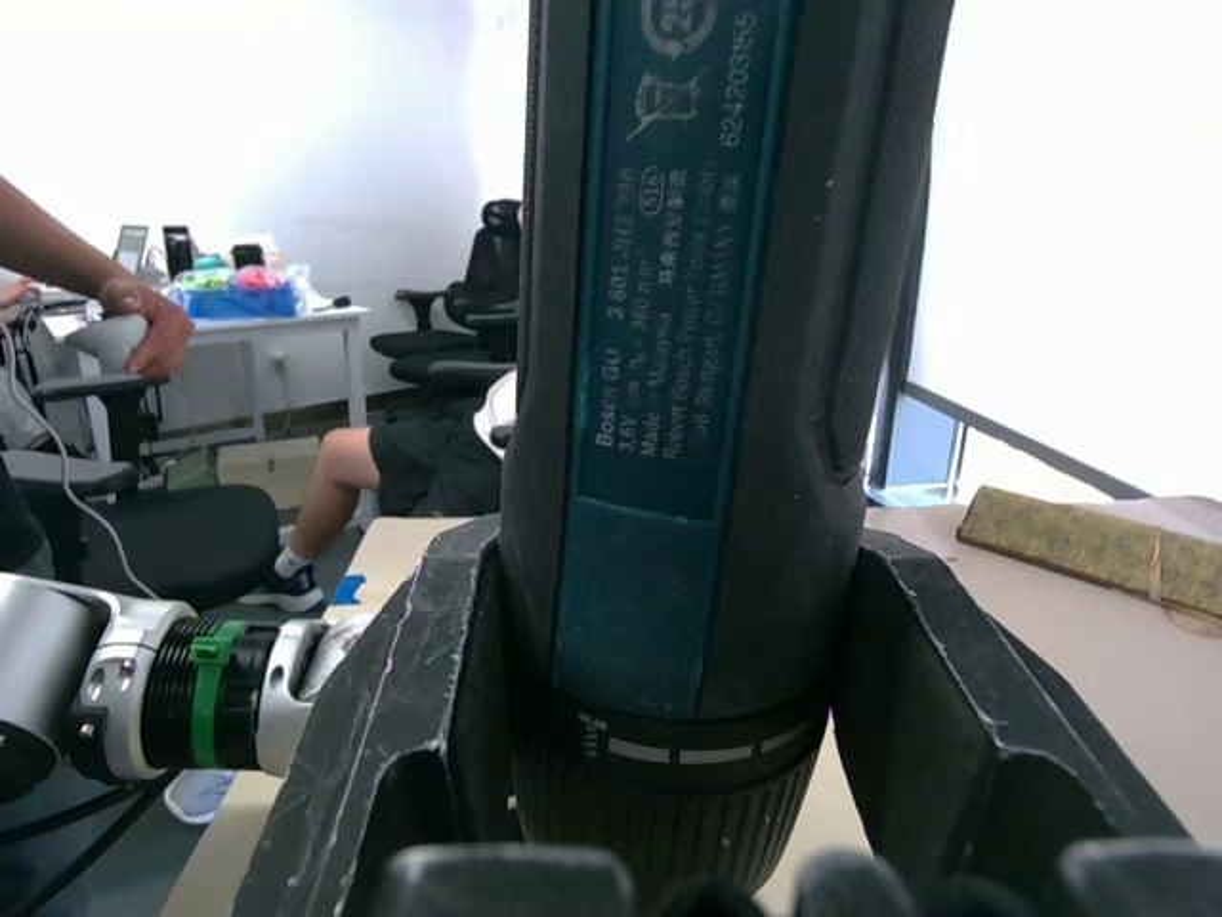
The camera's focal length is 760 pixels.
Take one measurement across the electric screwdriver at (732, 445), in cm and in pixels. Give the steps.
Actual size ~ 3.1 cm
Edge pixels: (514, 432), (861, 453)
Size in pixels = sqrt((861 - 514)**2 + (453 - 432)**2) = 348 px
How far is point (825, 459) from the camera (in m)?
0.065
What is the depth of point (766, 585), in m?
0.067
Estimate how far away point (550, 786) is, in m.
0.080
